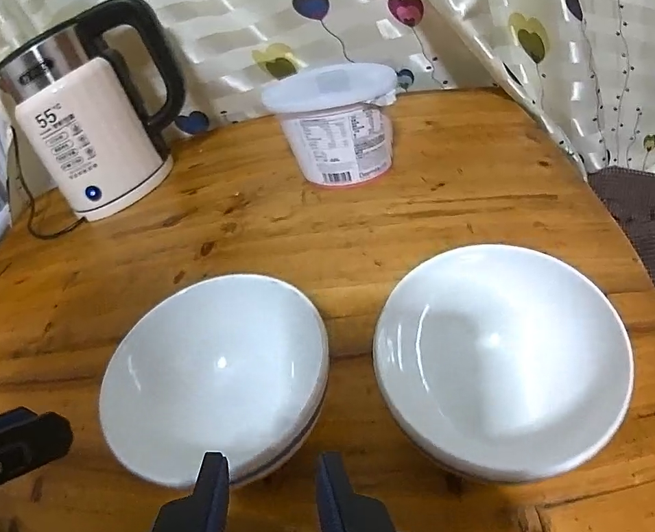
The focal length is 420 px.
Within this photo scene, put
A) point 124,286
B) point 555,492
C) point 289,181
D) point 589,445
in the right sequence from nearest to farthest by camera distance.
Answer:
point 589,445, point 555,492, point 124,286, point 289,181

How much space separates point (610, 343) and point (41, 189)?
788 millimetres

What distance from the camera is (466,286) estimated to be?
190 mm

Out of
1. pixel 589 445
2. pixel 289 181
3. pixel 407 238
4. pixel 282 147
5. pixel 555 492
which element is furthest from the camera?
pixel 282 147

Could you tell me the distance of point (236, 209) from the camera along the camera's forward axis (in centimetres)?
38.3

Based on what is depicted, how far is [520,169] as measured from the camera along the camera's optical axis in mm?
351

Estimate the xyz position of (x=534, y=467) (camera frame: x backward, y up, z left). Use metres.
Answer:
(-0.118, -0.062, -0.072)

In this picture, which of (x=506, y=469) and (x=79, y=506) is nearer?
(x=506, y=469)

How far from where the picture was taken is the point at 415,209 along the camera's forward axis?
1.080 ft

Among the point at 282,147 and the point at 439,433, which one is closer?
the point at 439,433

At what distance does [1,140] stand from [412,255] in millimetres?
781

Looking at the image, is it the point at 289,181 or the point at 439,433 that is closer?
the point at 439,433

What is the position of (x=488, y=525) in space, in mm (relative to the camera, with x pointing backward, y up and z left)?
(-152, -110, -77)

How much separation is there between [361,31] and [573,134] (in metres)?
0.336

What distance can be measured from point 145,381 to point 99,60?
37.8 cm

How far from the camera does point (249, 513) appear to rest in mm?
176

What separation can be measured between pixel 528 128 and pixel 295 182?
26.3 cm

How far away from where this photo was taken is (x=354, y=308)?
26.4 cm

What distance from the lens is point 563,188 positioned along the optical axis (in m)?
0.322

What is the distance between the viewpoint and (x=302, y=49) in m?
0.538

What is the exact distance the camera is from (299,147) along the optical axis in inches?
14.00

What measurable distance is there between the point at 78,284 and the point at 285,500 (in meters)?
0.304

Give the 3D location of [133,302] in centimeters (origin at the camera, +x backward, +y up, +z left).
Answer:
(-31.7, -2.6, 15.7)
